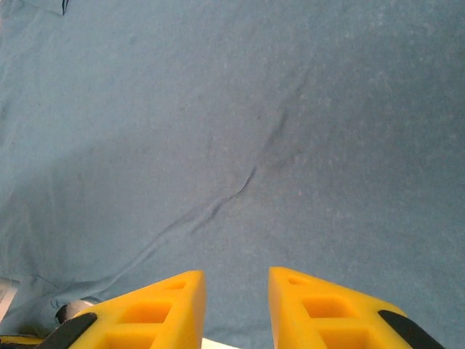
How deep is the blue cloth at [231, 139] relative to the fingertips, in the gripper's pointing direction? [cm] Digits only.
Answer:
15.7
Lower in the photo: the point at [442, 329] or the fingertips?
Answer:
the point at [442, 329]
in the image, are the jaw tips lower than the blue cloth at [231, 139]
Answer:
yes
